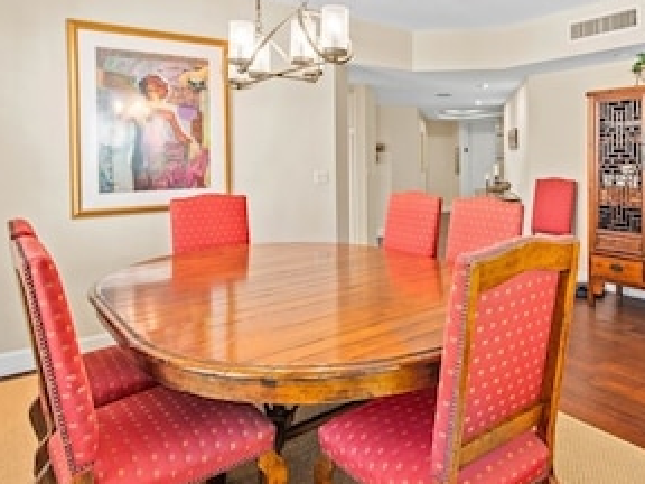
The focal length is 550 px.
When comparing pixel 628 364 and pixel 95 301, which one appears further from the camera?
pixel 628 364

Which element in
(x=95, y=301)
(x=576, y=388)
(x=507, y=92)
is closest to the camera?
(x=95, y=301)

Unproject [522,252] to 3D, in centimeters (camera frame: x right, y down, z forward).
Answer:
(49, 2, 127)

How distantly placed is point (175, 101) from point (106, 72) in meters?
0.45

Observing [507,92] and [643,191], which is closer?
[643,191]

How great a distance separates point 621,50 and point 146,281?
3.75 metres

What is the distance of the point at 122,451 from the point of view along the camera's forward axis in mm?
1678

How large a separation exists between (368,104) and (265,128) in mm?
3216

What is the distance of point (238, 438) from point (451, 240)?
1.52 meters

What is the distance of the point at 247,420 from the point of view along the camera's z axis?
1797 millimetres

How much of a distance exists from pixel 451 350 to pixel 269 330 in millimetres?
664

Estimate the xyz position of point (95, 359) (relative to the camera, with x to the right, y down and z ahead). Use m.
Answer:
(-0.83, 0.42, 2.39)

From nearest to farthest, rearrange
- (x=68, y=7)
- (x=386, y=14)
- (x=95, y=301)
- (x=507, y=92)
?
(x=95, y=301) < (x=68, y=7) < (x=386, y=14) < (x=507, y=92)

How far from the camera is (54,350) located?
4.76 ft

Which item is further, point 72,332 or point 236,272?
point 236,272

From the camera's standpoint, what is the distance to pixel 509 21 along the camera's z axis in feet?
14.5

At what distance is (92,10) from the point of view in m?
3.58

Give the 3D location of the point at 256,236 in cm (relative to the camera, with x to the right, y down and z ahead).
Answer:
(-45, -8, 437)

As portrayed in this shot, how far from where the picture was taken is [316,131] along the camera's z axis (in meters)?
4.51

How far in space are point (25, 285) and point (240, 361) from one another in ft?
1.82

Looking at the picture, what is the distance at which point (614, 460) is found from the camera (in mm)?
2255

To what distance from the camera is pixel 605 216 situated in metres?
4.11

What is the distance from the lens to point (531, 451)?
5.02 feet
